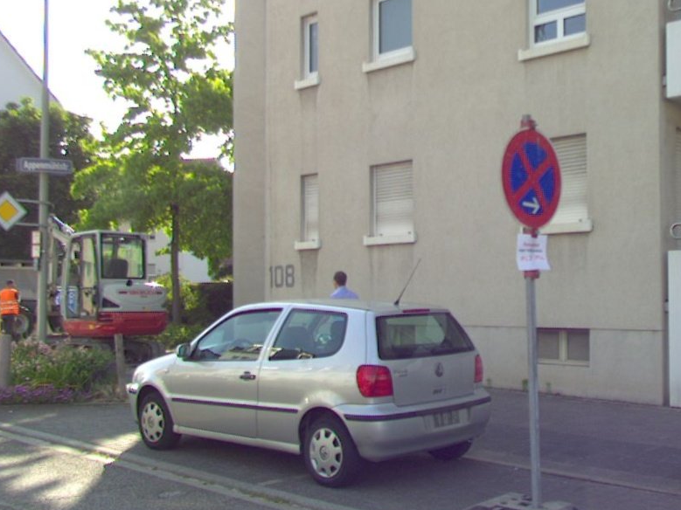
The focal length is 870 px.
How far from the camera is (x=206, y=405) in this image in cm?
763

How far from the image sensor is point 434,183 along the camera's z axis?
1302 centimetres

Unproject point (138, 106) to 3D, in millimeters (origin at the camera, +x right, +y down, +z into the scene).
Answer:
(-5630, -4119, 25621)

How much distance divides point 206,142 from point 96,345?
8054mm

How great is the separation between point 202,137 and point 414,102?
36.2 feet

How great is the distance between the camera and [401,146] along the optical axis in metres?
13.5

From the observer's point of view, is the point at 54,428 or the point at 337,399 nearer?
the point at 337,399

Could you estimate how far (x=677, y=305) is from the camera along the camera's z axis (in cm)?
1001

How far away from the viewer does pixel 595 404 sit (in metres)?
10.8

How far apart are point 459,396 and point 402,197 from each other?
7019 millimetres

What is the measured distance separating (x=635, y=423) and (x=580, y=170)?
10.9 ft

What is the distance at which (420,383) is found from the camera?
6.66 metres

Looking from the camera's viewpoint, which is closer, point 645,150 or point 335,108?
point 645,150

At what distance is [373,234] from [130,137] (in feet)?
37.6

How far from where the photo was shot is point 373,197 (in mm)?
14123

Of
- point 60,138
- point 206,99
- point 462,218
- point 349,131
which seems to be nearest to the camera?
point 462,218

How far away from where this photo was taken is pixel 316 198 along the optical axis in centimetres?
1504

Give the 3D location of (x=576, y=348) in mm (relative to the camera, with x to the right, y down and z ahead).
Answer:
(3125, 1199, 11226)

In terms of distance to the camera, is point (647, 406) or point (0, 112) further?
point (0, 112)

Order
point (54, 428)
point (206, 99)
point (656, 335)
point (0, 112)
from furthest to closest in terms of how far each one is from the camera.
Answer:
point (0, 112), point (206, 99), point (54, 428), point (656, 335)

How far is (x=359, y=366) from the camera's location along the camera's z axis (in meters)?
6.50

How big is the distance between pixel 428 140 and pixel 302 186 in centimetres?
303

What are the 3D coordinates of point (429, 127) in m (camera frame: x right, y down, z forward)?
(1.38, -1.87, 13.11)
